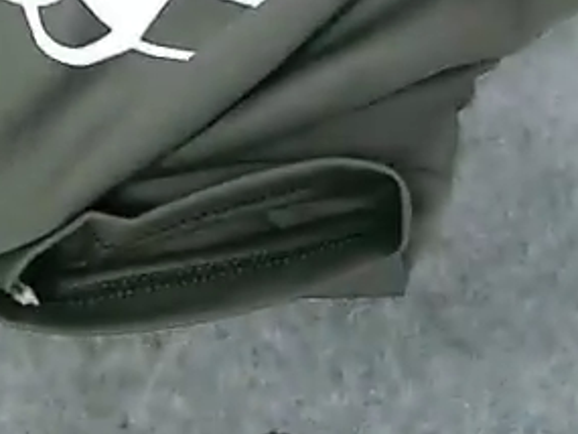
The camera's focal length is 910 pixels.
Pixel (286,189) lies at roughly 10 inches from the camera.
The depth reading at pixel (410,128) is 11 inches.
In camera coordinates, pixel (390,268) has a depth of 10 inches.
